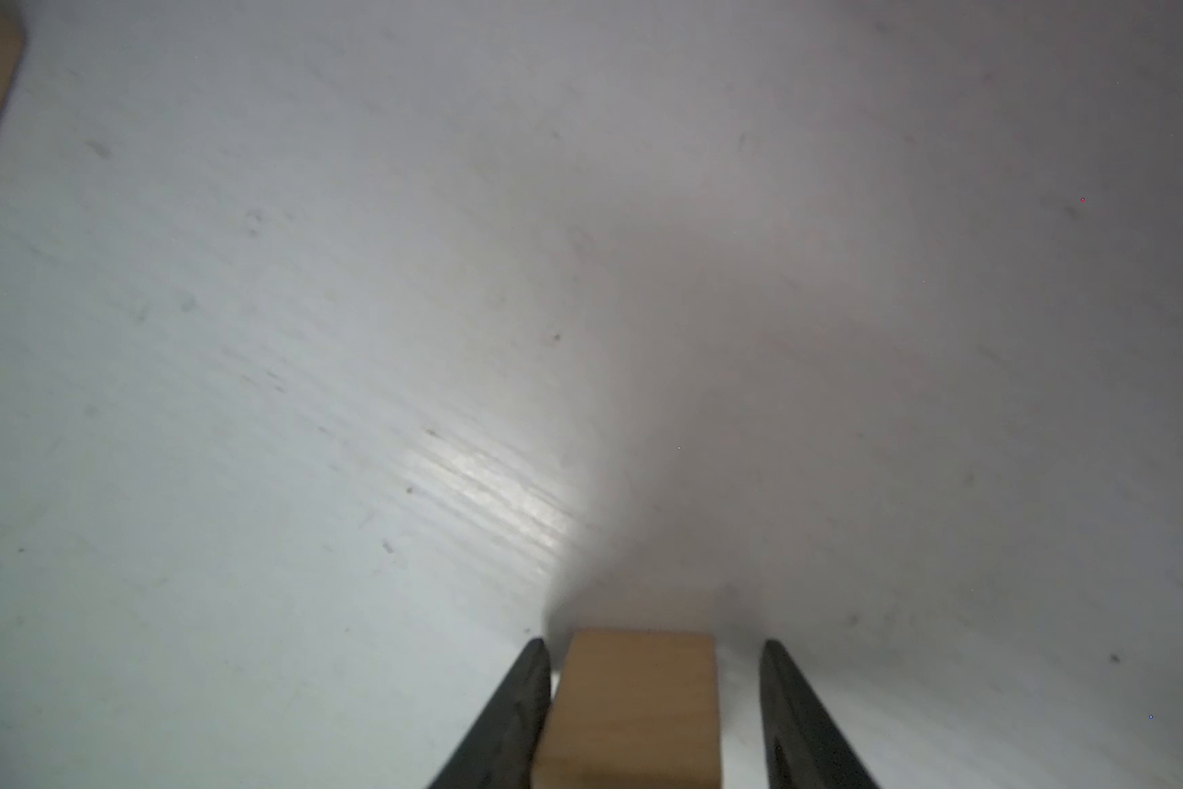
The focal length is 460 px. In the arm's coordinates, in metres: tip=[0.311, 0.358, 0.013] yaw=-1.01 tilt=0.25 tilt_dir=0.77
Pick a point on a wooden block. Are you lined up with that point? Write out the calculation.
Wooden block: pixel (635, 723)
Going straight down, the gripper lands at: (659, 667)
Error right in the image: about -0.003 m
Error up in the image: about 0.006 m (as if seen from straight overhead; perspective puts the point's pixel below the landing spot)
Image right, in the arm's axes = (cos(yaw), sin(yaw)) = (cos(-1.01), sin(-1.01)) = (0.532, -0.847)
Image up, in the arm's axes = (-sin(yaw), cos(yaw)) = (0.847, 0.532)
Move = error right * image right + error up * image up = -0.003 * (0.532, -0.847) + 0.006 * (0.847, 0.532) = (0.003, 0.006) m
Goal = tip + move = (0.311, 0.358) + (0.003, 0.006) = (0.314, 0.364) m
Distance to move = sqrt(0.003^2 + 0.006^2) = 0.007 m
Lined up (within 0.02 m)? 0.007 < 0.02, so yes
